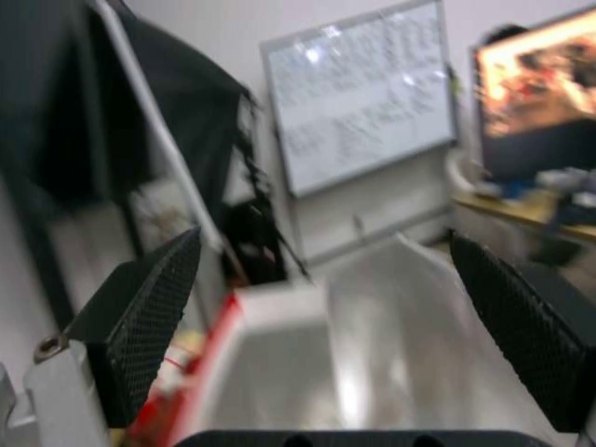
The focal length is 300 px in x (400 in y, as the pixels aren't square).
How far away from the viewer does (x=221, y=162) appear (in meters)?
1.17

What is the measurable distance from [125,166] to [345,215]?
2.05 m

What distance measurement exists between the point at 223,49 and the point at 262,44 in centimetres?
31.0

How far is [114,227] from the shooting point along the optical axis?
3.343 feet

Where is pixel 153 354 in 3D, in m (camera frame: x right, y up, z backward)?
(-0.042, -0.028, -0.087)

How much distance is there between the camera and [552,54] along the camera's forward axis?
0.99m

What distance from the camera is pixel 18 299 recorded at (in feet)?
2.22

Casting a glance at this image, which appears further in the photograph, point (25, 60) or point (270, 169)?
point (270, 169)

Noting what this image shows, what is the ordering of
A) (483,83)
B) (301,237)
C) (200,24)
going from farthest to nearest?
(301,237) > (200,24) > (483,83)

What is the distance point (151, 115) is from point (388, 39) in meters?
2.04

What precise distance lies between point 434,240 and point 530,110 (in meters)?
2.03

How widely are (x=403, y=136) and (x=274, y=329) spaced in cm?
246.4

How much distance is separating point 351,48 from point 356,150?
59.5cm

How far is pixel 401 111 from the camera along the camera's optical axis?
2516mm

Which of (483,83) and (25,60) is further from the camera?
(483,83)

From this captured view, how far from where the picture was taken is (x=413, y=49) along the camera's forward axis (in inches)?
96.28

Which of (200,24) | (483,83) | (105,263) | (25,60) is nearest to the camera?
(25,60)

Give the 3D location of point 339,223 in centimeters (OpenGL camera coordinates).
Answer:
(37.3, 1.1, -278.2)

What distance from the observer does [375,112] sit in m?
2.46

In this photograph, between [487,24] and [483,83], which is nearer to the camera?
[483,83]

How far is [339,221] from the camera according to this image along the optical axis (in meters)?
2.78

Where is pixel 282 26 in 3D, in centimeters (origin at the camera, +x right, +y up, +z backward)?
(-13.7, 118.2, -237.6)

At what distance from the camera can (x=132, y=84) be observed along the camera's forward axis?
0.95 m
